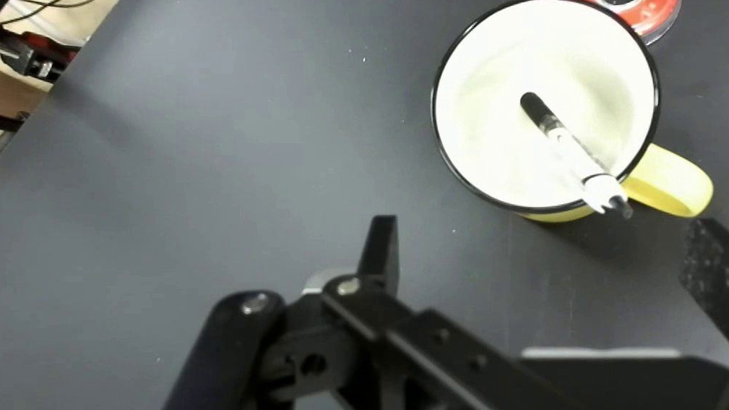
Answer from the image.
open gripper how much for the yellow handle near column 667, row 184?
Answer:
2.4 centimetres.
